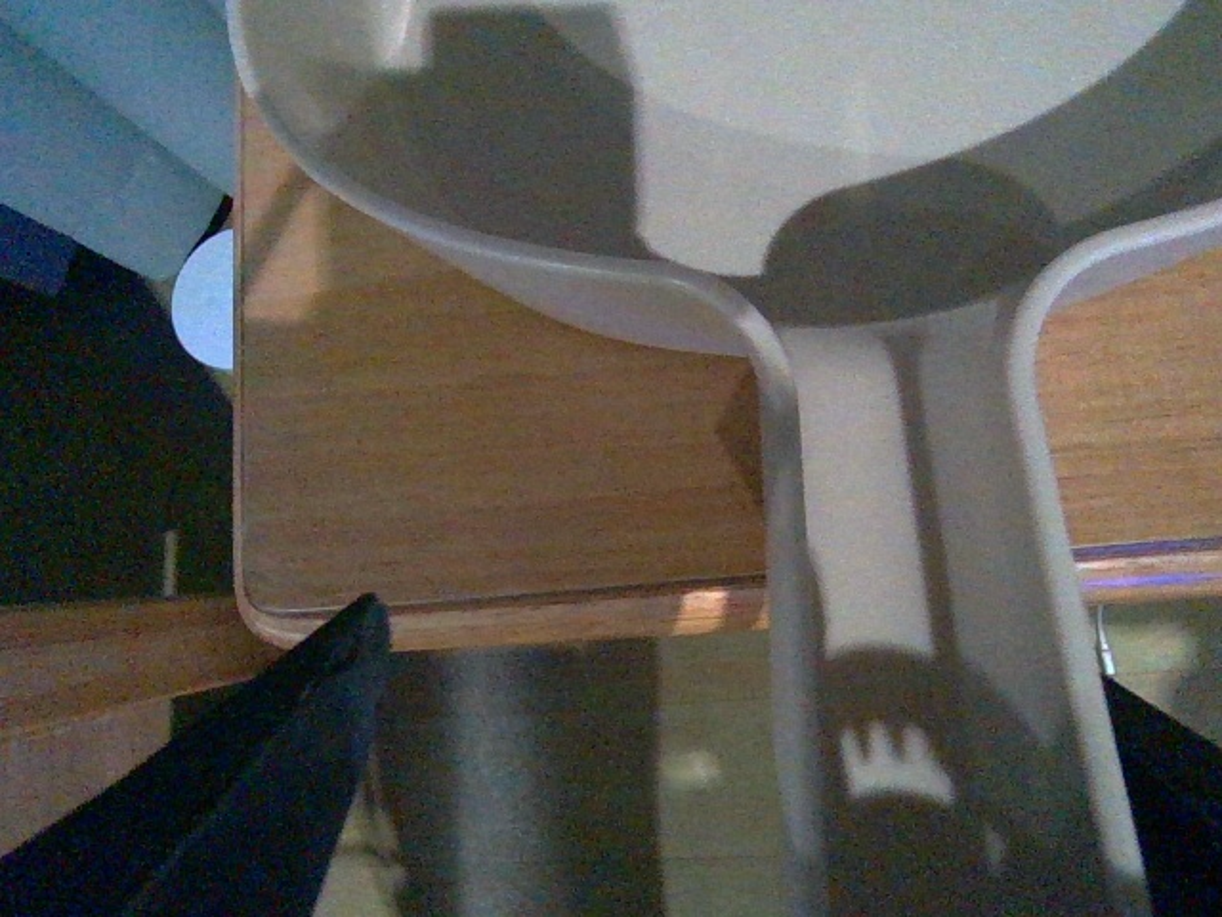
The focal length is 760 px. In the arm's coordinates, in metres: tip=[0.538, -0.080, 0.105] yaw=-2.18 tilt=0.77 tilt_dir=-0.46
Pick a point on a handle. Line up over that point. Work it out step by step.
Handle: at (898, 574)
Spot straight below the gripper: (688, 638)
Offset right in the picture ≈ 0.028 m
Offset up in the picture ≈ 0.007 m
Picture right, in the arm's axes = (cos(yaw), sin(yaw)) = (cos(-2.18), sin(-2.18)) = (-0.572, -0.820)
Picture up, in the arm's axes = (-sin(yaw), cos(yaw)) = (0.820, -0.572)
Move = offset right × picture right + offset up × picture up = 0.028 × (-0.572, -0.820) + 0.007 × (0.820, -0.572) = (-0.010, -0.027) m
Goal = tip + move = (0.538, -0.080) + (-0.010, -0.027) = (0.528, -0.107) m
Length of the move = √((-0.010)² + (-0.027)²) = 0.029 m
Lined up before the move (within 0.02 m)? 0.029 ≥ 0.02, so no
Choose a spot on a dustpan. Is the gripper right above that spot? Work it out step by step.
Dustpan: at (764, 134)
Spot straight below the gripper: (688, 638)
Offset right in the picture ≈ 0.019 m
Offset up in the picture ≈ 0.108 m
Picture right, in the arm's axes = (cos(yaw), sin(yaw)) = (cos(-2.18), sin(-2.18)) = (-0.572, -0.820)
Picture up, in the arm's axes = (-sin(yaw), cos(yaw)) = (0.820, -0.572)
Move = offset right × picture right + offset up × picture up = 0.019 × (-0.572, -0.820) + 0.108 × (0.820, -0.572) = (0.078, -0.077) m
Goal = tip + move = (0.538, -0.080) + (0.078, -0.077) = (0.616, -0.157) m
Length of the move = √(0.078² + (-0.077)²) = 0.110 m
Lined up (within 0.02 m)? 0.110 ≥ 0.02, so no
